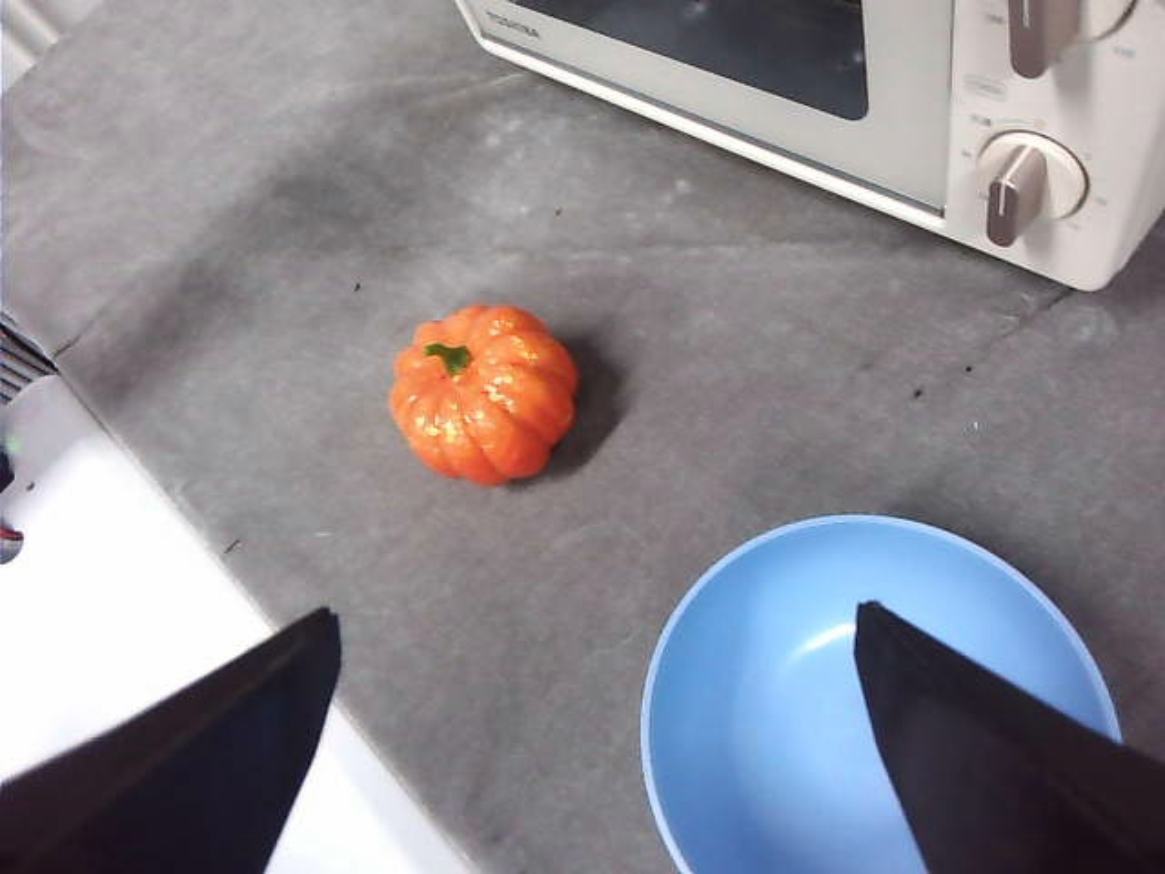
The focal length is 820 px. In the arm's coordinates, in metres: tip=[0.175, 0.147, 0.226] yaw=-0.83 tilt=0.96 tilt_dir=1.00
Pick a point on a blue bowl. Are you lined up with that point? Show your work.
Blue bowl: pixel (767, 778)
Going straight down, the gripper lands at: (790, 799)
Gap right in the image ≈ -0.007 m
Gap up in the image ≈ 0.007 m
Image right, in the arm's axes = (cos(yaw), sin(yaw)) = (cos(-0.83), sin(-0.83)) = (0.675, -0.738)
Image up, in the arm's axes = (-sin(yaw), cos(yaw)) = (0.738, 0.675)
Move = gap right · image right + gap up · image up = -0.007 · (0.675, -0.738) + 0.007 · (0.738, 0.675) = (0.000, 0.010) m
New position = tip + move = (0.175, 0.147) + (0.000, 0.010) = (0.175, 0.157) m
Distance to move = √(0.000² + 0.010²) = 0.010 m
Lined up (within 0.02 m)? 0.010 < 0.02, so yes
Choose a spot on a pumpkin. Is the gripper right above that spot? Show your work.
Pumpkin: pixel (483, 390)
Going straight down, the gripper lands at: (790, 799)
Gap right in the image ≈ -0.102 m
Gap up in the image ≈ 0.155 m
Image right, in the arm's axes = (cos(yaw), sin(yaw)) = (cos(-0.83), sin(-0.83)) = (0.675, -0.738)
Image up, in the arm's axes = (-sin(yaw), cos(yaw)) = (0.738, 0.675)
Move = gap right · image right + gap up · image up = -0.102 · (0.675, -0.738) + 0.155 · (0.738, 0.675) = (0.046, 0.180) m
New position = tip + move = (0.175, 0.147) + (0.046, 0.180) = (0.221, 0.327) m
Distance to move = √(0.046² + 0.180²) = 0.186 m
Lined up (within 0.02 m)? 0.186 ≥ 0.02, so no
